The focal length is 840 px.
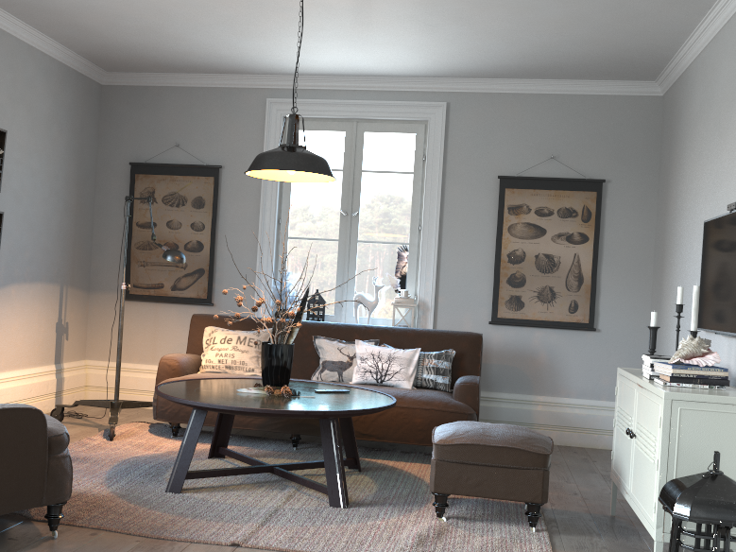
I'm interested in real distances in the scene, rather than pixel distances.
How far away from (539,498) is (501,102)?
3.56 m

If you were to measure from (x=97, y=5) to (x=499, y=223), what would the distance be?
3.22m

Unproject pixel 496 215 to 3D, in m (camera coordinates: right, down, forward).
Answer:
(0.98, -0.47, 6.47)

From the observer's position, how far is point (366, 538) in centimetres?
355

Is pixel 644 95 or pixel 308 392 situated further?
pixel 644 95

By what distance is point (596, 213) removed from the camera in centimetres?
633

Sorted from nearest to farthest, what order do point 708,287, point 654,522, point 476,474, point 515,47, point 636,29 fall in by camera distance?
point 654,522
point 476,474
point 708,287
point 636,29
point 515,47

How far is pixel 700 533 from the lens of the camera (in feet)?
9.10

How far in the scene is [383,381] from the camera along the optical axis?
18.4 feet

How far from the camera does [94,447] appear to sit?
5.00m

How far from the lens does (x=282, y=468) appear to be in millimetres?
4537

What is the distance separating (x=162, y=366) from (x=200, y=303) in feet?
3.92

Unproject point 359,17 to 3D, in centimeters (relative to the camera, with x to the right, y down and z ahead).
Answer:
(-5, -158, 516)

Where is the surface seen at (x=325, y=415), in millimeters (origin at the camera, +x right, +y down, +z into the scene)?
(-203, 665, 3983)

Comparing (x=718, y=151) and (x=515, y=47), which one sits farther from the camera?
(x=515, y=47)

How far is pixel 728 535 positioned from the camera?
2.74 m

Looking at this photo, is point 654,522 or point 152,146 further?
point 152,146

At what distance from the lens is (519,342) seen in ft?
21.1

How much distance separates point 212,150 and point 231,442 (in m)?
2.52

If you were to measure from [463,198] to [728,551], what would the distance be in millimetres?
4073

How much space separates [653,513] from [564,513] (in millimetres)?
1063

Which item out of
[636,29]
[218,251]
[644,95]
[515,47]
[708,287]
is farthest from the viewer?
[218,251]
